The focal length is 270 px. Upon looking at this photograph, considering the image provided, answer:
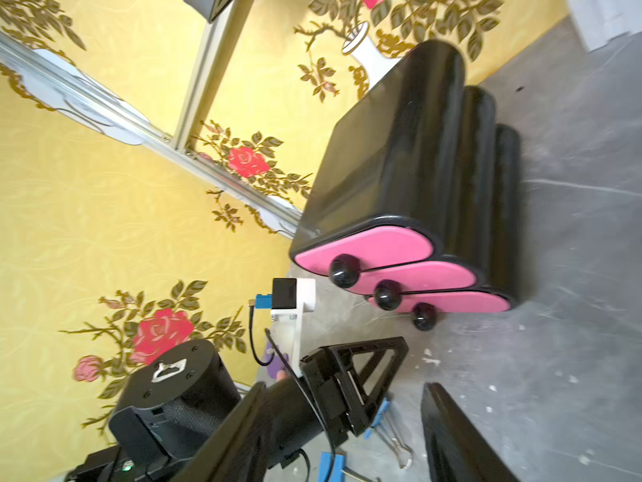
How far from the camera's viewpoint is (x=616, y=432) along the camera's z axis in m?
0.17

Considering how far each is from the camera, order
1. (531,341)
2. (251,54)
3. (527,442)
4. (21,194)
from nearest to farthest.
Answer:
(527,442), (531,341), (251,54), (21,194)

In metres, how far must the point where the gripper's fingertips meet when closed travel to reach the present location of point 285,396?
0.18

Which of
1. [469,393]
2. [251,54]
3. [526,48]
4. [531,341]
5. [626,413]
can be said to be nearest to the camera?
[626,413]

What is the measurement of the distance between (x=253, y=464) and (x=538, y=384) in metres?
0.25

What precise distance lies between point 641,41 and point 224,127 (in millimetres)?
721

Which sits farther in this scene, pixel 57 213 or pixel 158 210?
pixel 158 210

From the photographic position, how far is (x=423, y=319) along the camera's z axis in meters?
0.29

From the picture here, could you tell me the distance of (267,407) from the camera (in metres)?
0.09

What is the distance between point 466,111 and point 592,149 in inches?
5.28

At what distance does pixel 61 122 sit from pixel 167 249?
0.34 meters

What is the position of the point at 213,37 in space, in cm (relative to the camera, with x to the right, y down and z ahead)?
(-18.8, -33.7, 49.9)

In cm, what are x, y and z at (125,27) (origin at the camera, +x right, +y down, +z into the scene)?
(-36.9, -37.9, 54.7)

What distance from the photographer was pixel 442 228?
19.7 centimetres

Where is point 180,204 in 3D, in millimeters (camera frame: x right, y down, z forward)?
(-370, -91, 753)

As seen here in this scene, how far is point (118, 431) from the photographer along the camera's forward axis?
20.5 centimetres

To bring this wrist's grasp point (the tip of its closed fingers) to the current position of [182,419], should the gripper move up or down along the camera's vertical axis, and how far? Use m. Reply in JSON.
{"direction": "down", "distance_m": 0.067}

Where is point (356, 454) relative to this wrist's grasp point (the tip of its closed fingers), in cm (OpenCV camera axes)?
(3.7, 19.7, 24.0)

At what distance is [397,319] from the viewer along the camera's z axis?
373mm

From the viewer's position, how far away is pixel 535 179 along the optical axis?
0.29m

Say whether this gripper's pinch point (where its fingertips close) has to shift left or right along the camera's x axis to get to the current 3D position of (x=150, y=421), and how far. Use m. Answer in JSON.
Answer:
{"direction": "left", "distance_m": 0.128}

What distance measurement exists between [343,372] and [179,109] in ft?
2.26

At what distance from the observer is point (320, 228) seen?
26.3cm

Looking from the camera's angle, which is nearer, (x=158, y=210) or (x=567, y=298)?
(x=567, y=298)

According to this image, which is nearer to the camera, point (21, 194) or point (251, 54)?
point (251, 54)

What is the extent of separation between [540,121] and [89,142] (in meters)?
0.89

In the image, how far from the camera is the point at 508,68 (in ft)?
1.35
